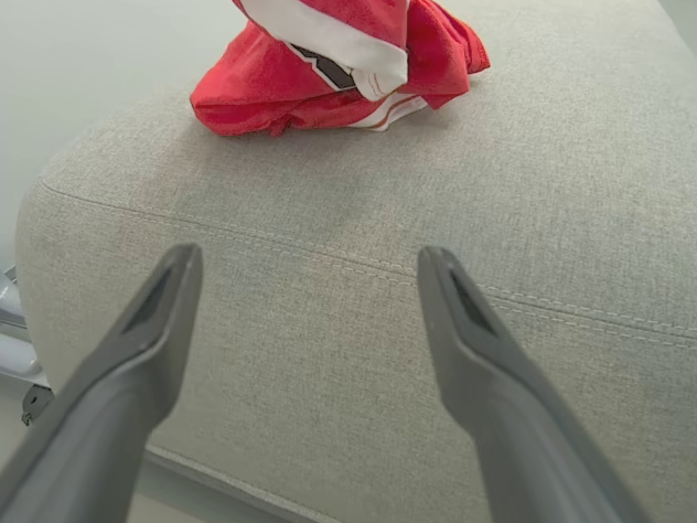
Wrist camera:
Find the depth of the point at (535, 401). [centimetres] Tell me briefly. Relative to the camera, the point at (535, 401) sits at a depth of 7.5 centimetres.
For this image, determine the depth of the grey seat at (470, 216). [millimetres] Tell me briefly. From the lens, the grey seat at (470, 216) is about 319 millimetres away.
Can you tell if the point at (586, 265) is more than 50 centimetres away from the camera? No.
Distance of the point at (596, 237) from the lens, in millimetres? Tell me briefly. The camera sees the point at (596, 237) at a depth of 307 millimetres.
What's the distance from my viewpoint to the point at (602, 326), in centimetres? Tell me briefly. From where the picture was taken, the point at (602, 326) is about 28.6 centimetres away.
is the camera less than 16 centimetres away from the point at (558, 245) No.
